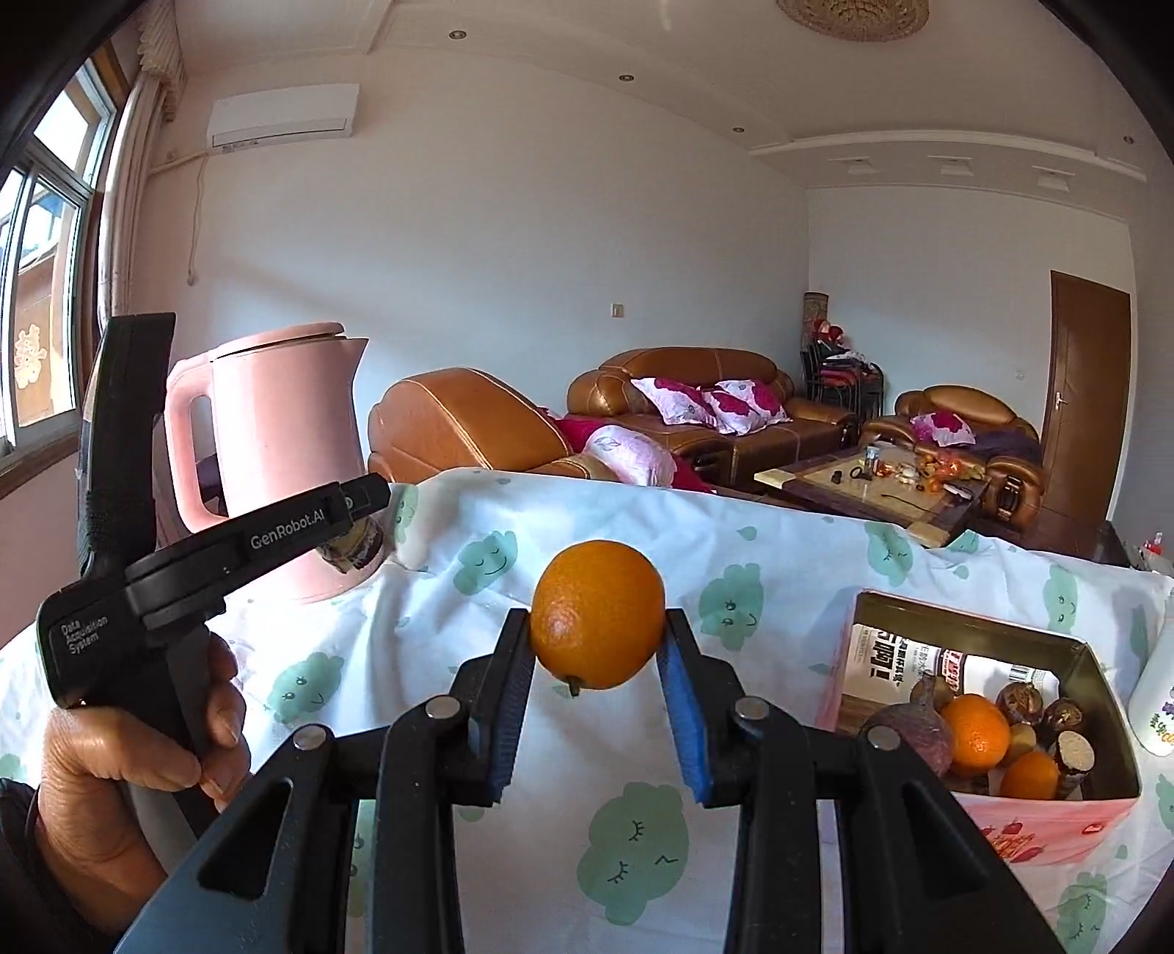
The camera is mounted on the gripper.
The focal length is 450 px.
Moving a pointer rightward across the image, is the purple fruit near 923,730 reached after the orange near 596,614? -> yes
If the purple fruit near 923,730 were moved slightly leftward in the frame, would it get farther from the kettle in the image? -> no
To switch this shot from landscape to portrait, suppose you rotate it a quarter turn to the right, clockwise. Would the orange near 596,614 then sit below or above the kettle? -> below
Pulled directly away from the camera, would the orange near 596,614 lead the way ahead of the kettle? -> no
